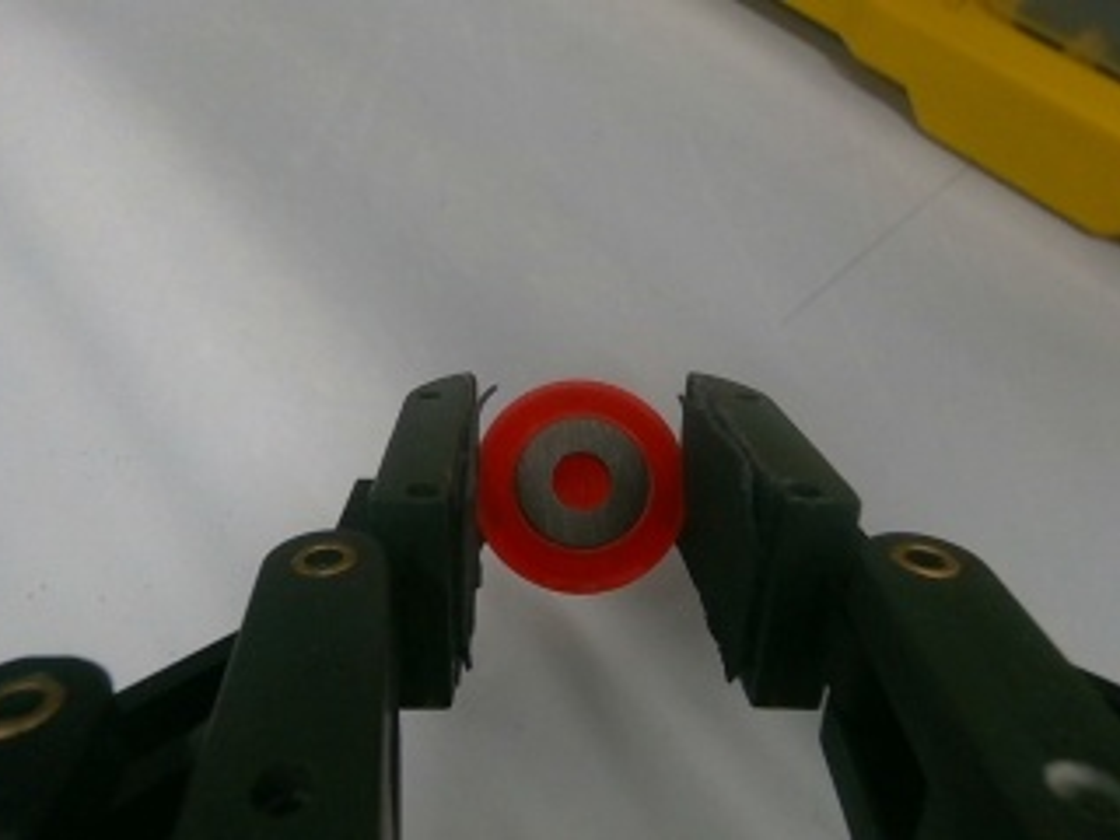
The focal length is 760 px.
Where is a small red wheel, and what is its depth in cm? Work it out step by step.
Position in the image: (579, 453)
Opposite edges: (581, 383), (581, 593)
Size in pixels = 593 - 383 = 210 px
Actual size ≈ 2.5 cm
Distance from the camera = focal length · actual size / size in pixels = 760 · 2.5 / 210 = 9.0 cm
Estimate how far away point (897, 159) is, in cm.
19.2
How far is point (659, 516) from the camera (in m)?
0.09
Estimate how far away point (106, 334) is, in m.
0.16
